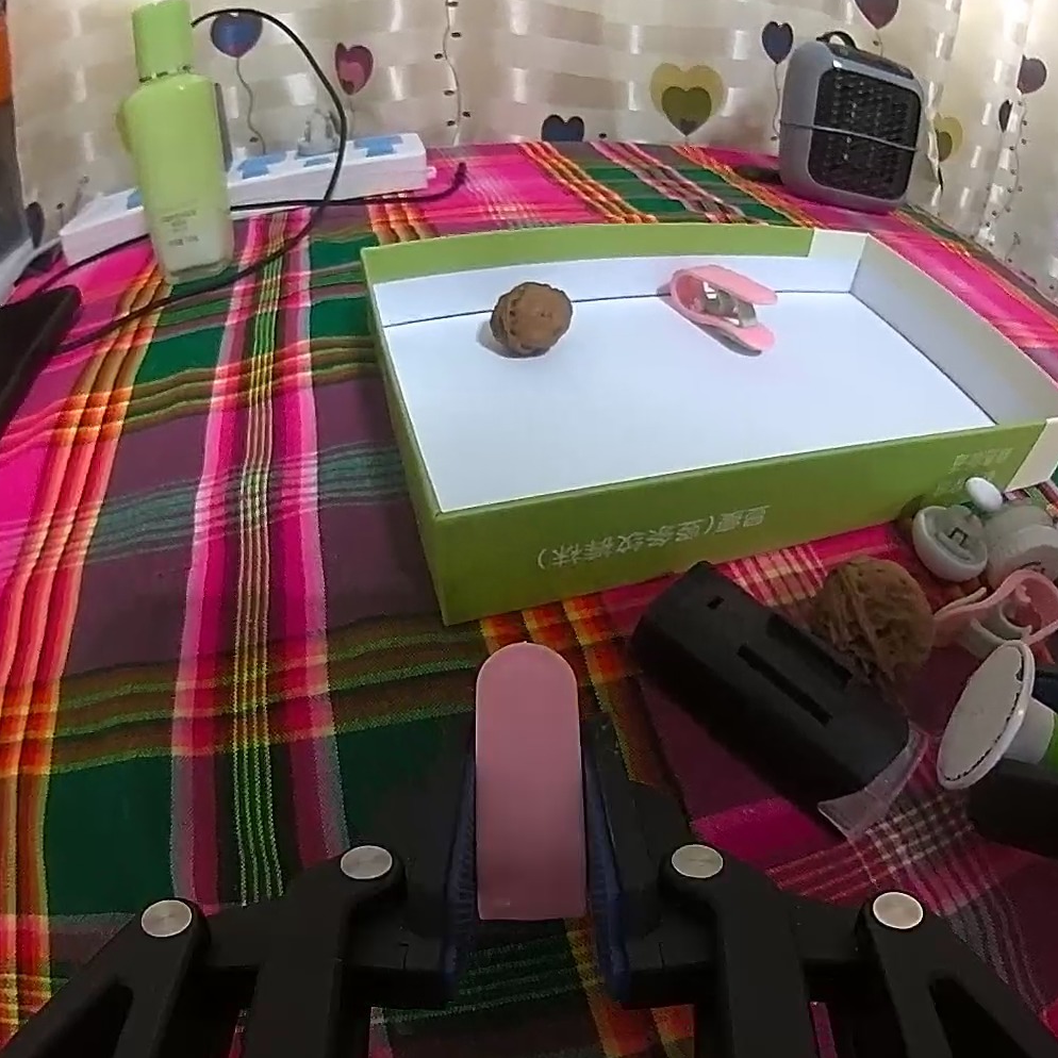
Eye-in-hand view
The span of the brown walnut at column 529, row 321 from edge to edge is 2.7 centimeters.
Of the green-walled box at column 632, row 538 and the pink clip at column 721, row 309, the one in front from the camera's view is the green-walled box.
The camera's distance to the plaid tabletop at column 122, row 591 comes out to 15.6 centimeters.
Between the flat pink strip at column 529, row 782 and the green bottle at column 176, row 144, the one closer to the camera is the flat pink strip.
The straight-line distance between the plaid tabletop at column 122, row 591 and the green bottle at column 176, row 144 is 22.7 centimeters.
